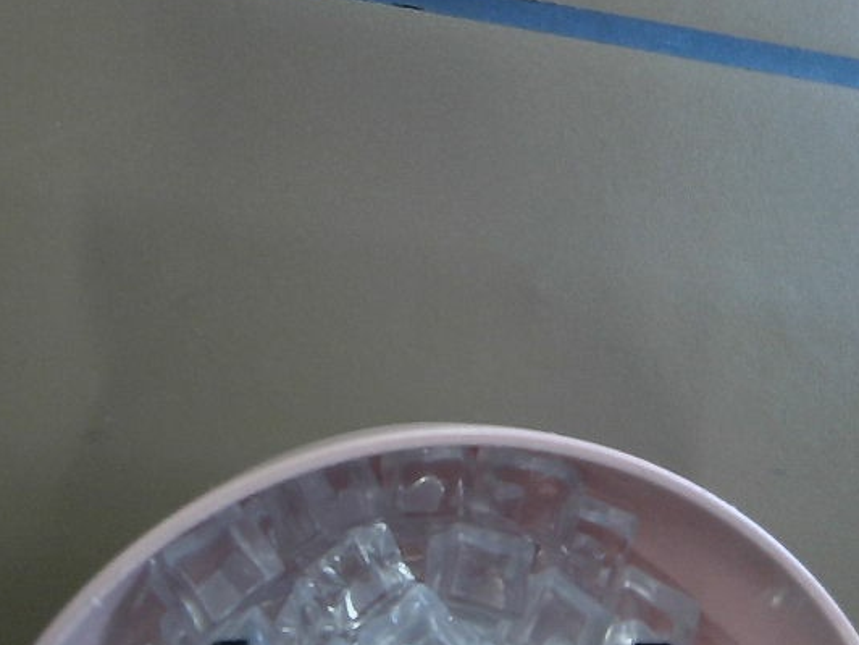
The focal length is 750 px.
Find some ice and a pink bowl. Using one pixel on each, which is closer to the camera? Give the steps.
Ice: at (654, 611), depth ≈ 19.7 cm
Pink bowl: at (754, 590), depth ≈ 17.1 cm
Comparison: 17.1 < 19.7
Answer: pink bowl
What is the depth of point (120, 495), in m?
0.238
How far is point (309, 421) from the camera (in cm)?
24.3
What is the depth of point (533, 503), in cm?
19.6
